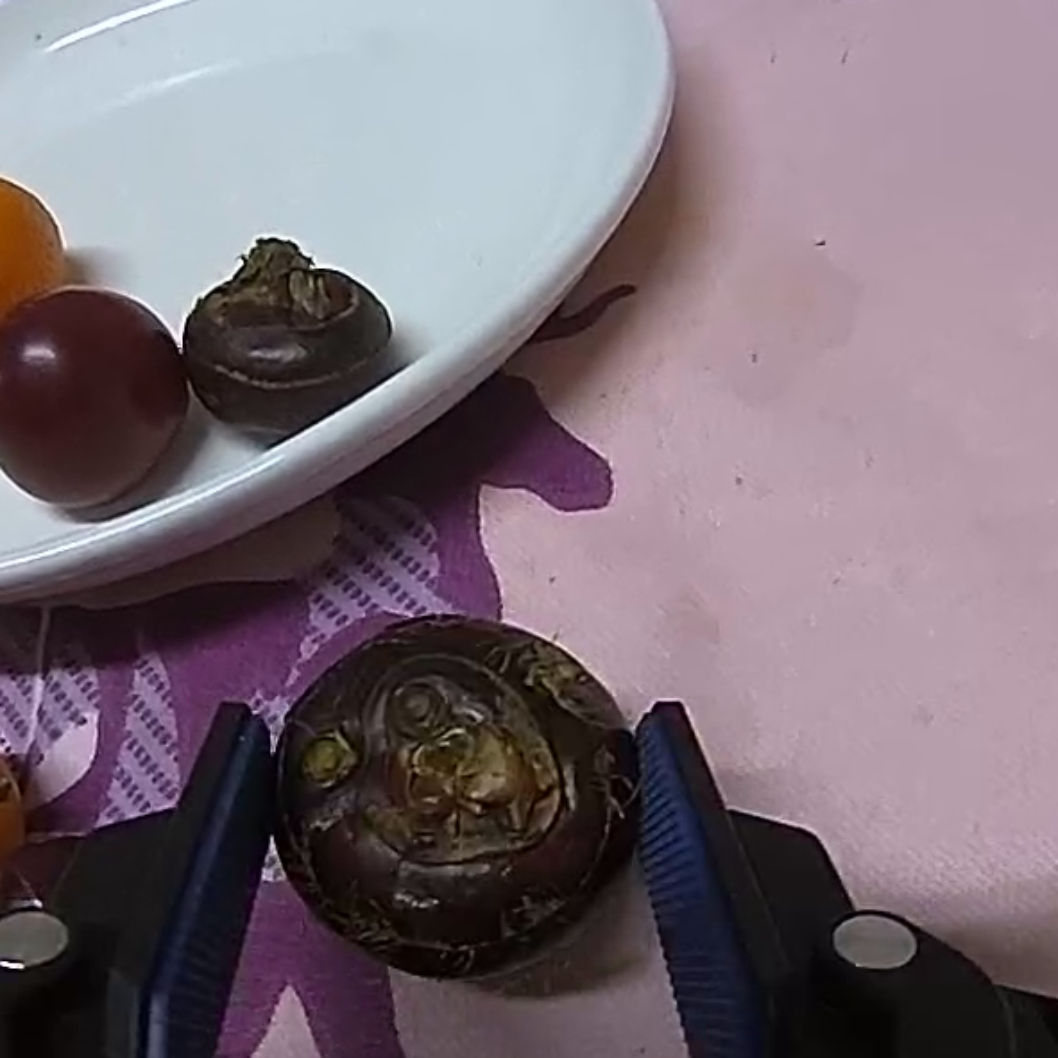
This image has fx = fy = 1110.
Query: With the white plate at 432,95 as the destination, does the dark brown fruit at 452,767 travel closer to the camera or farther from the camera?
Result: farther
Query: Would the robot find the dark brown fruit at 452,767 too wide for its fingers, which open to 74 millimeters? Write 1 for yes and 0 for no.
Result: 0
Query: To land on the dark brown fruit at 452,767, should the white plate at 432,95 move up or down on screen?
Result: down
